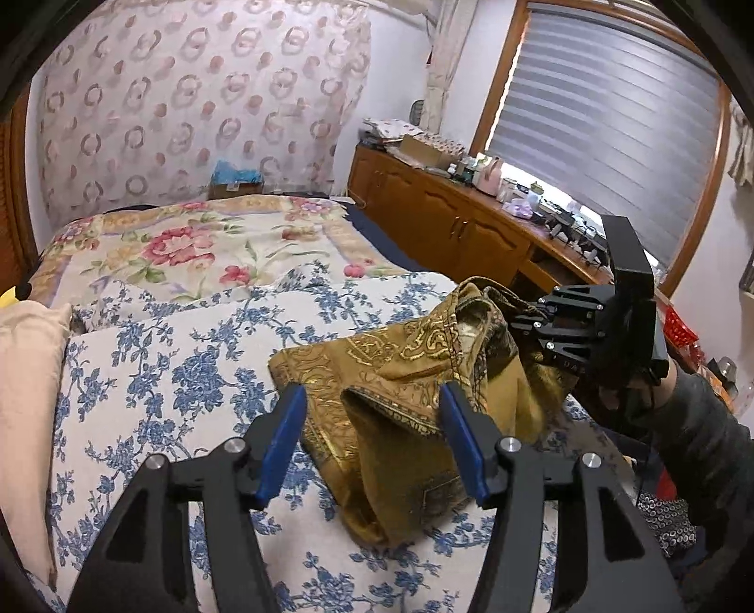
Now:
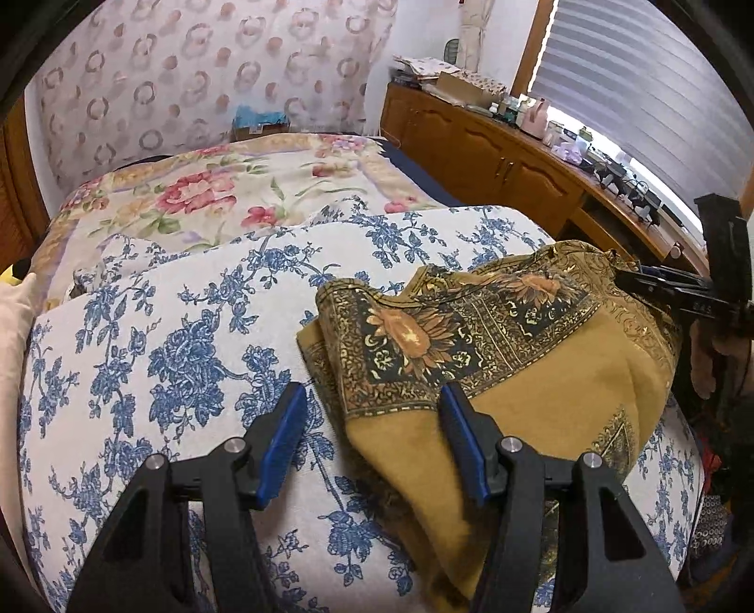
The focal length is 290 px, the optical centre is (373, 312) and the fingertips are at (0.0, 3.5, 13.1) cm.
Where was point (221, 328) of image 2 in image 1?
[220, 357]
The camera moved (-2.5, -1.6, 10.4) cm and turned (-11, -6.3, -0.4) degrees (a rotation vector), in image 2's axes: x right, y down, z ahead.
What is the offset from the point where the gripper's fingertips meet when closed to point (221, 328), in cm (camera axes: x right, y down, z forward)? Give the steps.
In image 1: (220, 357)
Lens distortion: too large to triangulate
Depth by eye ≈ 14.9 cm
Right of the camera ≈ -8.7 cm
Down from the camera ≈ 0.9 cm
Offset = (right, down, depth) − fingertips = (-8.7, 0.9, 14.9) − (0.0, 3.5, 13.1) = (-8.7, -2.6, 1.8) cm
Between the fingers? no
